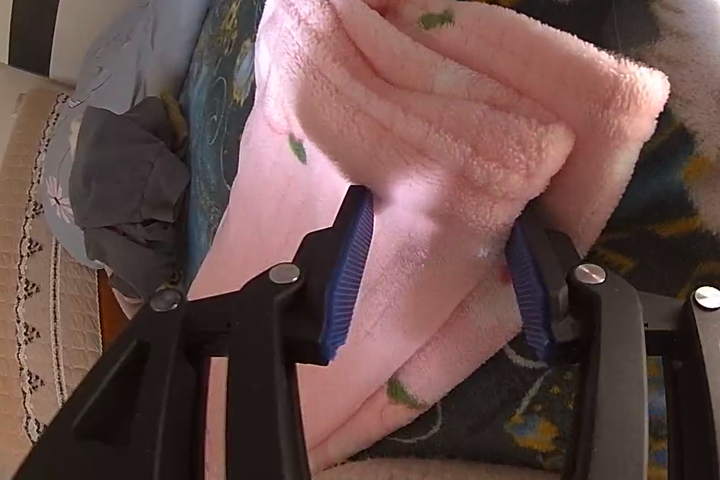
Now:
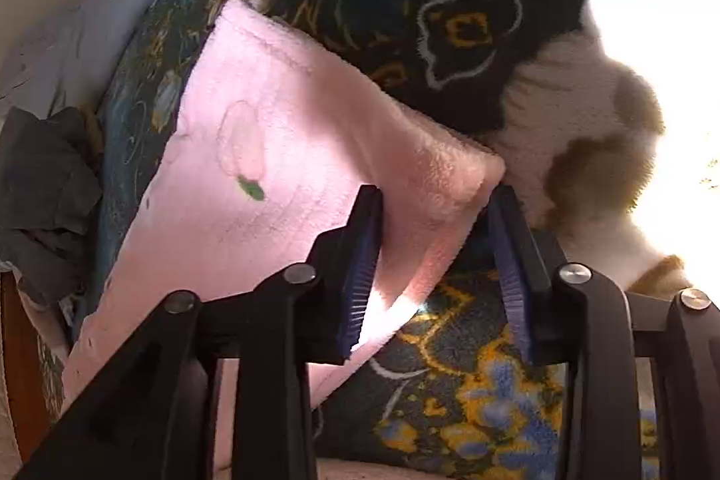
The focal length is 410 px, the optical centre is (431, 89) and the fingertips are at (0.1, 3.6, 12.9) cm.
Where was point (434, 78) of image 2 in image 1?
out of view
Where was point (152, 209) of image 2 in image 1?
[235, 190]
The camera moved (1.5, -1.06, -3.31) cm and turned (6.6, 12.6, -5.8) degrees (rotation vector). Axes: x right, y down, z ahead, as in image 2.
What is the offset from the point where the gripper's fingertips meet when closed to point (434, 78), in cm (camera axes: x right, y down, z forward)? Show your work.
Match in image 1: out of view, so can't triangulate
Estimated depth ≈ 17.5 cm
Right of the camera = (x - centre x) × depth / focal length = (434 - 431) × 17.5 / 410 = 0.1 cm
Down from the camera = (y - centre y) × depth / focal length = (78 - 89) × 17.5 / 410 = -0.5 cm
From the fingertips = (right, down, depth) - fingertips = (0.1, -0.5, 17.5) - (0.1, 3.6, 12.9) = (0.0, -4.1, 4.6) cm
Between the fingers? no
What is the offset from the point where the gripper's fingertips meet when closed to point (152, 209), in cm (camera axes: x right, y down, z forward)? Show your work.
Match in image 1: (235, 190)
Lens distortion: too large to triangulate
Estimated depth ≈ 21.7 cm
Right of the camera ≈ -18.6 cm
Down from the camera ≈ 7.9 cm
From the fingertips = (right, down, depth) - fingertips = (-18.6, 7.9, 21.7) - (0.1, 3.6, 12.9) = (-18.7, 4.3, 8.8) cm
Between the fingers? no
